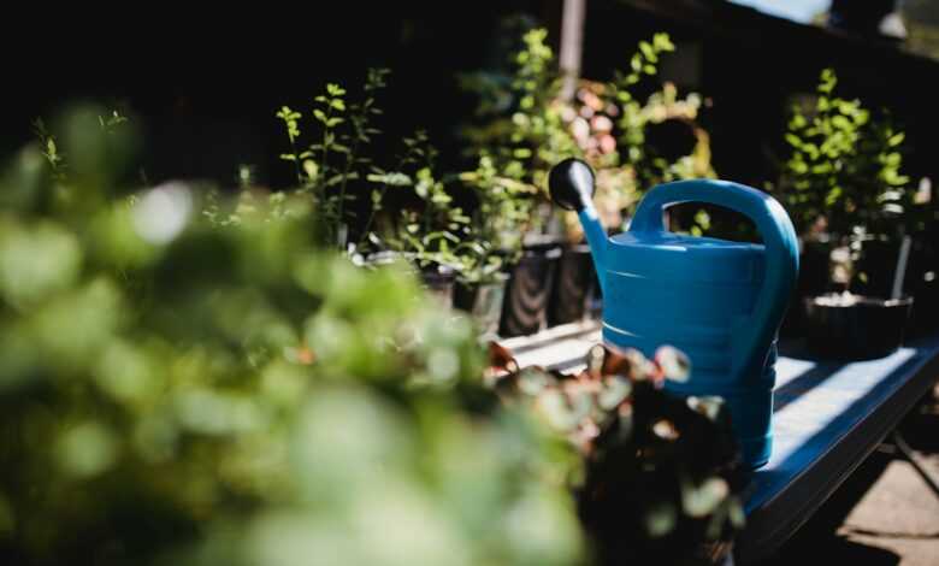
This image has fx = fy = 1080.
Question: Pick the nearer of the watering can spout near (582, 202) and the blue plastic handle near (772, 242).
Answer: The blue plastic handle.

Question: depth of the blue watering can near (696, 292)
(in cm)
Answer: About 124.2 centimetres.

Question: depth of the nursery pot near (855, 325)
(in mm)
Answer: About 1979 millimetres.

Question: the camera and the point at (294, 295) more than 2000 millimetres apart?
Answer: No.

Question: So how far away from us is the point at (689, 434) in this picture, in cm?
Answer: About 100.7 centimetres.

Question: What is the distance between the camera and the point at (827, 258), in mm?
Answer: About 2192 millimetres.

